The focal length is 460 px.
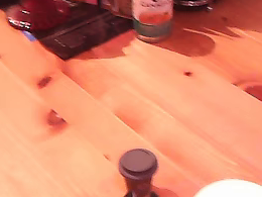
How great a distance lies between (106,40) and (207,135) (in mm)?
225

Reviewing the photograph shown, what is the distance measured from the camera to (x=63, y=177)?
45.0 cm

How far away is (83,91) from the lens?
0.552m

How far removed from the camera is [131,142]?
1.583ft

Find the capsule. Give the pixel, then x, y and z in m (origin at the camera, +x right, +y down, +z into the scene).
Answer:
(137, 163), at (0.006, 0.057, 0.404)

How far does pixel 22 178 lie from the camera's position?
0.451m

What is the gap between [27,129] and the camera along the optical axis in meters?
0.505

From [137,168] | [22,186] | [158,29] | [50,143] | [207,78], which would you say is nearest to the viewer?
[137,168]

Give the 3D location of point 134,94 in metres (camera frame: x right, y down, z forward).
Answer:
(0.004, -0.005, 0.544)

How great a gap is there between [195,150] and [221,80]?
0.125m

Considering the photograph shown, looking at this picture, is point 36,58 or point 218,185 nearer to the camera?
point 218,185

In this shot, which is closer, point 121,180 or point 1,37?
point 121,180

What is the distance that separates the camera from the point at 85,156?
470 mm

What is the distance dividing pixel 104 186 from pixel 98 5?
0.354 metres

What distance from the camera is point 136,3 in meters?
0.604

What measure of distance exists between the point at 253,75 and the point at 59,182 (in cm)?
27.6

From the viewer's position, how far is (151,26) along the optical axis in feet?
2.025

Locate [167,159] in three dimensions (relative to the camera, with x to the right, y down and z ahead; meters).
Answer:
(0.037, 0.063, 0.463)
